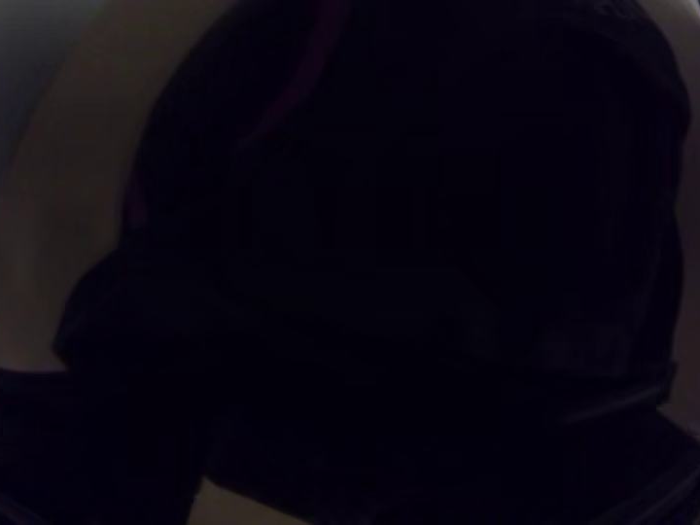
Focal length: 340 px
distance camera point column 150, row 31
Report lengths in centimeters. approx. 20.5 centimeters
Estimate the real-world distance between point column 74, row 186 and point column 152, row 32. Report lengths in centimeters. approx. 15.1 centimeters
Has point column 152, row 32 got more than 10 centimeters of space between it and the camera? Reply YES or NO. YES
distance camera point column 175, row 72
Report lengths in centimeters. approx. 18.8 centimeters
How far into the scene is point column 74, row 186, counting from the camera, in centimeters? approx. 18.7 centimeters
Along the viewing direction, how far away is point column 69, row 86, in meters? approx. 0.215 meters
